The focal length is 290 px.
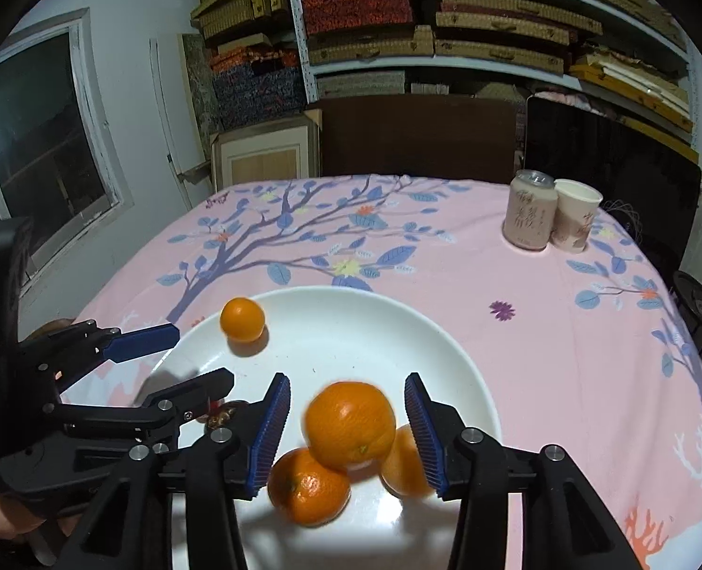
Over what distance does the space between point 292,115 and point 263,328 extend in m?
1.280

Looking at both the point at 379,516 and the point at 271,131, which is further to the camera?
the point at 271,131

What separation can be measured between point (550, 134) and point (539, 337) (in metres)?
1.014

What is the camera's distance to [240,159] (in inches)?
51.08

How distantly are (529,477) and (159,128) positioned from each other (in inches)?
64.56

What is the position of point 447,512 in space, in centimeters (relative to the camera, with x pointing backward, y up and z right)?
(-12.0, -12.8, 5.6)

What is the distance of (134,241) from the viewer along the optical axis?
1.095 m

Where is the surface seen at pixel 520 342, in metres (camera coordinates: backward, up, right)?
(-0.218, -0.048, 0.147)

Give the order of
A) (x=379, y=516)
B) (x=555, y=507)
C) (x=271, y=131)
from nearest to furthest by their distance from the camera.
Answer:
(x=555, y=507)
(x=379, y=516)
(x=271, y=131)

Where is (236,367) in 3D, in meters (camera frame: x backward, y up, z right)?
(-0.220, -0.067, -0.095)

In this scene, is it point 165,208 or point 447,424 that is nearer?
point 447,424

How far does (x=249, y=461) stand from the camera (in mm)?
65

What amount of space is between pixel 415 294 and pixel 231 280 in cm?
21.3

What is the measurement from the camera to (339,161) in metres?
1.225

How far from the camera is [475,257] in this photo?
319 mm

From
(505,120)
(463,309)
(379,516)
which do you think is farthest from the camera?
(505,120)

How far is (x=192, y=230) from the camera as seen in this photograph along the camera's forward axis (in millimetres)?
471

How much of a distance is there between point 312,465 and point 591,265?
1.258 feet

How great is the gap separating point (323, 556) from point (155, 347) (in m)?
0.171

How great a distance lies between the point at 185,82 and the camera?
3.498 ft

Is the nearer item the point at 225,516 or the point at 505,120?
the point at 225,516

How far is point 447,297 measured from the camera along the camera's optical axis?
0.895ft

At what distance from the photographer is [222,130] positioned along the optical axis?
54.87 inches
